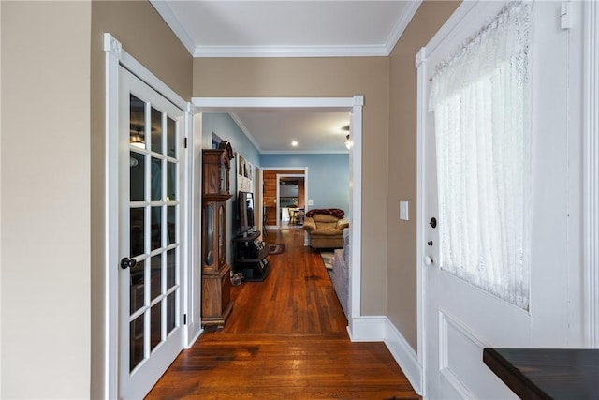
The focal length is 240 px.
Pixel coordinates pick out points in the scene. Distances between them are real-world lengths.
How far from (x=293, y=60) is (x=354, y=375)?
8.09ft

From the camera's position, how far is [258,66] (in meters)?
2.07

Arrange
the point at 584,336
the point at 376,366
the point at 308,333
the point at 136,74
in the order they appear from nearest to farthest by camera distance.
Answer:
1. the point at 584,336
2. the point at 136,74
3. the point at 376,366
4. the point at 308,333

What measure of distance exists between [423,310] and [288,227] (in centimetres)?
792

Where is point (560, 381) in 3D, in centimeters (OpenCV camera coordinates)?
(41, 29, 38)

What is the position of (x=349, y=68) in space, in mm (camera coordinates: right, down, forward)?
(430, -1126, 2070)

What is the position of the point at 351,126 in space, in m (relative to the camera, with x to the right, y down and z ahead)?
(0.45, -0.64, 2.10)

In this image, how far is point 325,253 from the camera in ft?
17.9

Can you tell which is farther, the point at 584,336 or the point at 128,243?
the point at 128,243

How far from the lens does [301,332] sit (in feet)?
7.18

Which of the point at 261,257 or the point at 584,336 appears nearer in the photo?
the point at 584,336

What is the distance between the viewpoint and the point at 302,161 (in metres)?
6.98

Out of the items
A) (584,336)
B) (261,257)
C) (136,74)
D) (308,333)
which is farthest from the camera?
(261,257)

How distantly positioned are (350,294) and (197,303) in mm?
1356

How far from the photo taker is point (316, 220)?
19.9 ft

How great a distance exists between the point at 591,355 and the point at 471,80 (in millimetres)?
979

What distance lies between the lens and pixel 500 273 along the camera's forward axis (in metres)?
0.89

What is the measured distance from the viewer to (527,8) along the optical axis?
781 mm

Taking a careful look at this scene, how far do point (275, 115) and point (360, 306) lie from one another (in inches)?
123

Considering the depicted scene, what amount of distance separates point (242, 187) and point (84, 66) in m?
3.46

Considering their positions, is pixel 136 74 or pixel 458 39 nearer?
pixel 458 39

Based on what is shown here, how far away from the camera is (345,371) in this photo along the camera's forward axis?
1684 mm

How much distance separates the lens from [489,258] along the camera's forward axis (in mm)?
933
